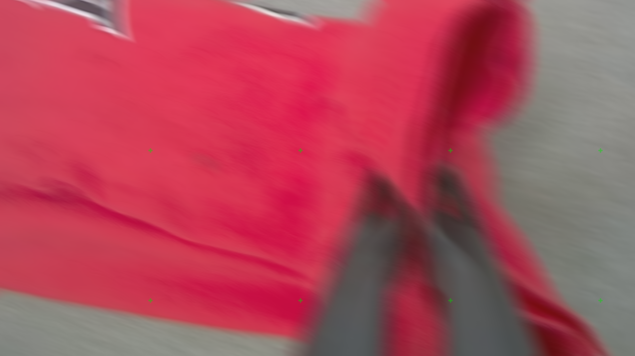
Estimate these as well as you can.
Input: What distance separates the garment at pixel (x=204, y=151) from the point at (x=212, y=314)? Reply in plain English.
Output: Around 6.7 centimeters, point to point.
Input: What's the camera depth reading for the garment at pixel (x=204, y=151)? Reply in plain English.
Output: The camera is 18.2 centimeters from the garment at pixel (x=204, y=151).
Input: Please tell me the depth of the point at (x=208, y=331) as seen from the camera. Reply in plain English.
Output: The depth is 19.6 centimeters.
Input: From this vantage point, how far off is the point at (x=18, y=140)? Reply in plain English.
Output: About 20.9 centimeters.
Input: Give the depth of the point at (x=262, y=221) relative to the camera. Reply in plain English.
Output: It's 17.3 centimeters away.
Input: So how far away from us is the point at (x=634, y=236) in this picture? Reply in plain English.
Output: I'd say 13.6 centimeters.
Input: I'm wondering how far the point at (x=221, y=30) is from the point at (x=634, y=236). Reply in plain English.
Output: Around 18.0 centimeters, point to point.
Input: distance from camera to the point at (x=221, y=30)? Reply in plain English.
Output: 18.3 centimeters or so.
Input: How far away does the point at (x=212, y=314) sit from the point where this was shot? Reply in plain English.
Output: Somewhere near 19.2 centimeters.
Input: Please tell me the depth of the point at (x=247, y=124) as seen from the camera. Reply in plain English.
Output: Around 17.6 centimeters.
